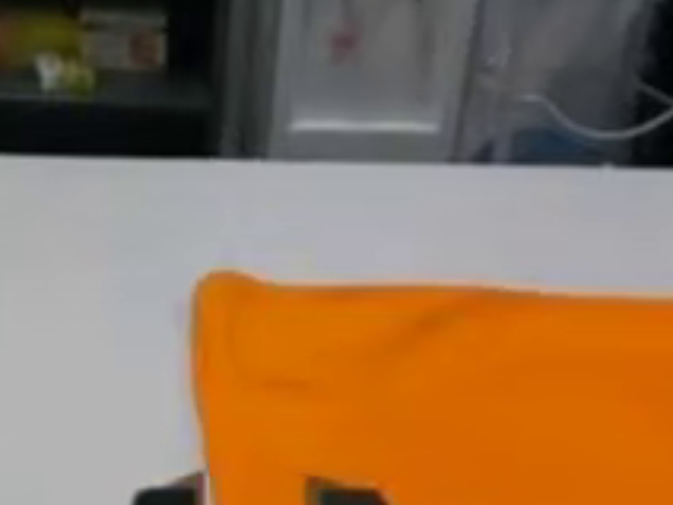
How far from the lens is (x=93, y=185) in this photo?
0.531 meters

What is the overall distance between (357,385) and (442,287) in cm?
8.7

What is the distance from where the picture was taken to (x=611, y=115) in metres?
2.071

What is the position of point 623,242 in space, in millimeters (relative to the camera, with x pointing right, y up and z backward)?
(142, 5, -543)

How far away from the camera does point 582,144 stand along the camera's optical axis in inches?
75.03

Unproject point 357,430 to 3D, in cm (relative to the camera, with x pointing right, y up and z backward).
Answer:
(0.6, -6.3, -37.3)

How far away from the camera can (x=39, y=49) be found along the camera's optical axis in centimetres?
169.6

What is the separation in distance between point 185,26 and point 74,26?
20.5cm

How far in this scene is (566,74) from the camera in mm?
2042

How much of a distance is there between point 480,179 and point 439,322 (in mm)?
168

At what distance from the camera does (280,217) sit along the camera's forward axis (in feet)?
1.719

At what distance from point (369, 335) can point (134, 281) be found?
0.349 feet

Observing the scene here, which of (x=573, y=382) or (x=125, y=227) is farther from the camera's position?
(x=125, y=227)

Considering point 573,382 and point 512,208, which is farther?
point 512,208

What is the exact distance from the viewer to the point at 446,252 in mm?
513

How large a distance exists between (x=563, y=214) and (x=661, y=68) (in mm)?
1495

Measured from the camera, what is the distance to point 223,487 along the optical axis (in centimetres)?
33.6

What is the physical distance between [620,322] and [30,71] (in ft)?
4.586

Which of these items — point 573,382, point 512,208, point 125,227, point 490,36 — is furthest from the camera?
point 490,36

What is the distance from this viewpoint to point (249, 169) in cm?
57.1

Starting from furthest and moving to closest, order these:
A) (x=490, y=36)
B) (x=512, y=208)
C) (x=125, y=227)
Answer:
1. (x=490, y=36)
2. (x=512, y=208)
3. (x=125, y=227)

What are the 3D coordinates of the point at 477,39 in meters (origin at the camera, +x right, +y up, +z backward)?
(0.246, 0.379, -1.901)
